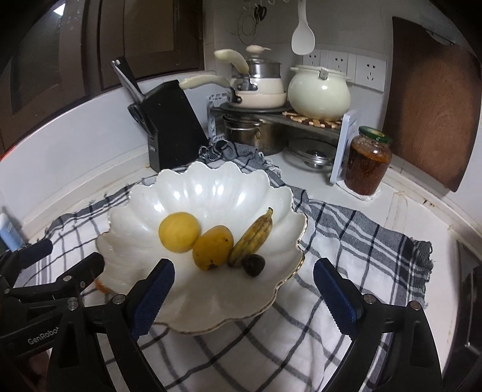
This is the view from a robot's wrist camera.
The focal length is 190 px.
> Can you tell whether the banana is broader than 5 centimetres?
No.
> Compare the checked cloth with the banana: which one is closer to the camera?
The checked cloth.
